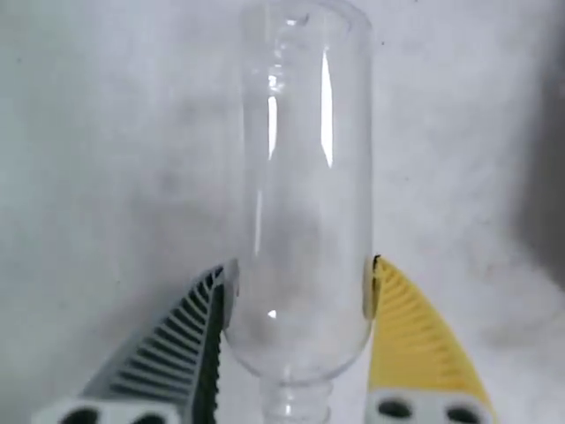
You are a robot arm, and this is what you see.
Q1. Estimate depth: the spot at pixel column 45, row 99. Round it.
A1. It's roughly 15 centimeters from the lens.

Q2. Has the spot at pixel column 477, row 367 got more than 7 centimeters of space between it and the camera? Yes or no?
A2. yes

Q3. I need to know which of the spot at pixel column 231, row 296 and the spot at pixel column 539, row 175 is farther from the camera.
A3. The spot at pixel column 539, row 175 sits farther back.

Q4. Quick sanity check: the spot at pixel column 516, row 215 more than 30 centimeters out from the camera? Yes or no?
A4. no

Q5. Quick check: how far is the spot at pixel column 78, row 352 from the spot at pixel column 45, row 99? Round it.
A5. Just about 9 centimeters.

